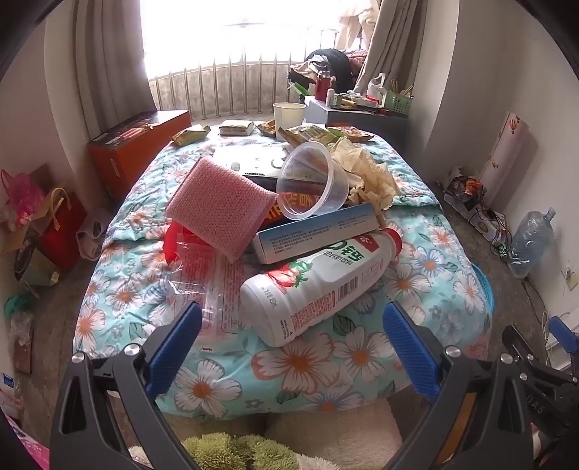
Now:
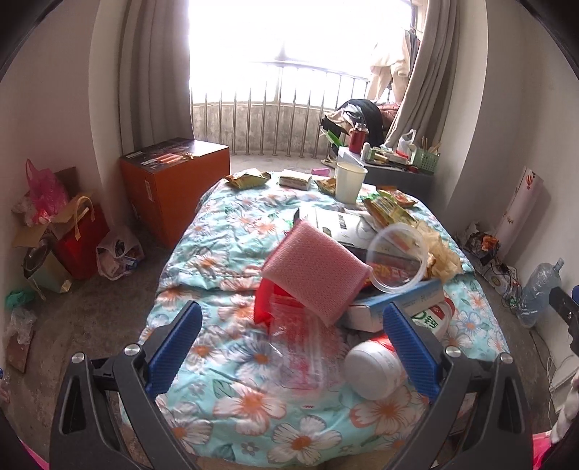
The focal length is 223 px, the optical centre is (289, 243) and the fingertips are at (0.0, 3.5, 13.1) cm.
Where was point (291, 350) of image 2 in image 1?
[189, 287]
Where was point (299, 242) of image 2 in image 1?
[196, 177]
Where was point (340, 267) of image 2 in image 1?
[238, 197]
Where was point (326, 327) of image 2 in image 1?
[230, 263]
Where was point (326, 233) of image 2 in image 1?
[233, 166]
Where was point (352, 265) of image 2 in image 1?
[253, 193]
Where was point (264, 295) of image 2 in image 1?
[172, 236]
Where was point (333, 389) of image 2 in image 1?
[231, 331]
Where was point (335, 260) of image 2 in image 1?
[233, 190]
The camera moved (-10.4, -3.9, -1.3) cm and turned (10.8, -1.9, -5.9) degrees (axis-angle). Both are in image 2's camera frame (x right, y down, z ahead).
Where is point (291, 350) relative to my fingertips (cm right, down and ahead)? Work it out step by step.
In image 1: (189, 287)
Lens distortion: too large to triangulate
Depth ≈ 21.4 cm
Right of the camera ≈ 0.2 cm
Down from the camera ≈ 11.1 cm
From the fingertips = (right, down, depth) − fingertips = (0.2, 11.1, 21.4) − (0.0, 3.5, 13.1) = (0.2, 7.6, 8.3) cm
Between the fingers? no
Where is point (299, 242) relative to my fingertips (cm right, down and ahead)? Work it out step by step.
In image 1: (196, 177)
Lens distortion: too large to triangulate
Depth ≈ 25.7 cm
Right of the camera = (x − centre x) × depth ÷ focal length = (299 − 289) × 25.7 ÷ 223 = 1.2 cm
Down from the camera = (y − centre y) × depth ÷ focal length = (242 − 243) × 25.7 ÷ 223 = -0.1 cm
From the fingertips = (right, down, depth) − fingertips = (1.2, -0.1, 25.7) − (0.0, 3.5, 13.1) = (1.2, -3.6, 12.6) cm
Between the fingers? no
